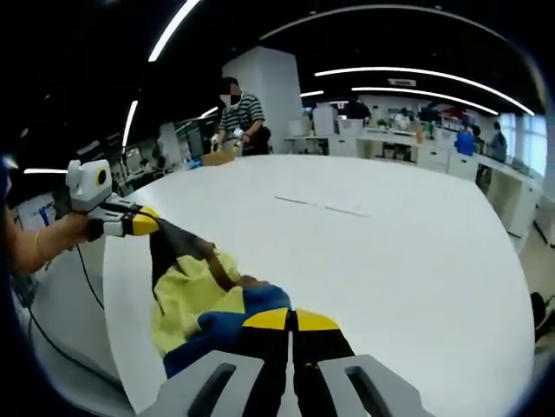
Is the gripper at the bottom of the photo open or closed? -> Closed
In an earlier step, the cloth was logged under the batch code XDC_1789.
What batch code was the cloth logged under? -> XDC_1789
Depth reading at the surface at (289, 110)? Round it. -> Roughly 2.8 metres
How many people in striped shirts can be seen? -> One
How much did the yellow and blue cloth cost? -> I can't tell its price from the photo.
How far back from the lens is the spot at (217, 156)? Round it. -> Roughly 1.2 metres
